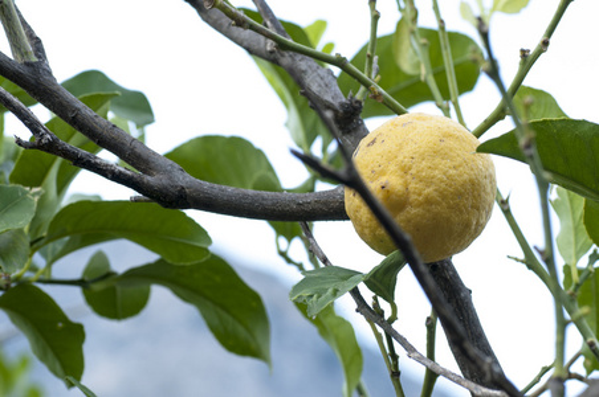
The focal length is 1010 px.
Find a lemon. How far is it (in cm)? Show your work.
Position in the image: (423, 184)
Edges: (367, 135), (479, 233)
Size in pixels = sqrt((479 - 367)^2 + (233 - 135)^2) = 149 px
Actual size ≈ 6.6 cm
Depth = focal length * actual size / size in pixels = 1010 * 6.6 / 149 = 44.7 cm
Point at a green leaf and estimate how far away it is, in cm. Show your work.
Position in the image: (131, 228)
Edges: (52, 220), (210, 238)
Size in pixels = sqrt((210 - 52)^2 + (238 - 220)^2) = 159 px
Actual size ≈ 9.7 cm
Depth = focal length * actual size / size in pixels = 1010 * 9.7 / 159 = 61.6 cm
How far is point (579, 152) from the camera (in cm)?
44.2
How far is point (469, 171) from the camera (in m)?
0.45
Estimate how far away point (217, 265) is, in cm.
65.5
